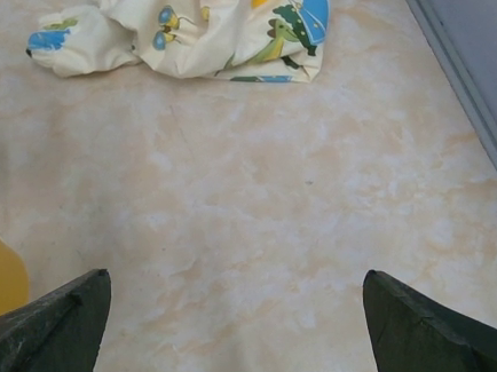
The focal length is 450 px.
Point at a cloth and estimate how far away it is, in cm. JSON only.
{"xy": [237, 9], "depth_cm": 38.0}
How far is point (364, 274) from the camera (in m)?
0.367
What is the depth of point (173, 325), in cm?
34.8
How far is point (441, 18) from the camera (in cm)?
50.4
